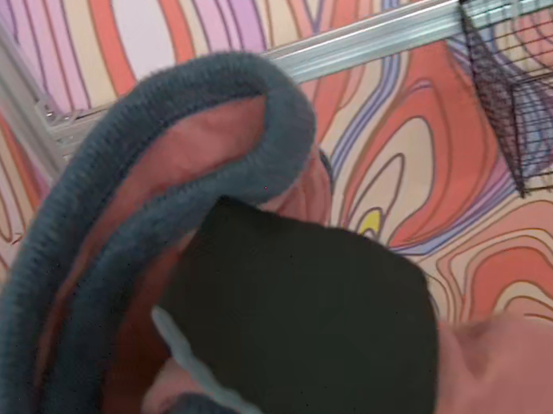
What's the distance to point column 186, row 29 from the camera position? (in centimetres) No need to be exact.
About 53 centimeters
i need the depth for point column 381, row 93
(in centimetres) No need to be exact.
About 56 centimeters
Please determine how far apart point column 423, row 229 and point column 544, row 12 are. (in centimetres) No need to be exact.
About 25 centimeters
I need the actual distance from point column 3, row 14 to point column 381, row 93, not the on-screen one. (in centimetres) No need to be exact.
About 40 centimeters
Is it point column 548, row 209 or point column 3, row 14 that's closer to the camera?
Point column 3, row 14
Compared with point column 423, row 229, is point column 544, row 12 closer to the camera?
Yes
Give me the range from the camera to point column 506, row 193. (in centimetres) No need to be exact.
About 61 centimeters
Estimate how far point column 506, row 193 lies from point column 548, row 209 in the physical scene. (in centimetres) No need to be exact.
About 5 centimeters
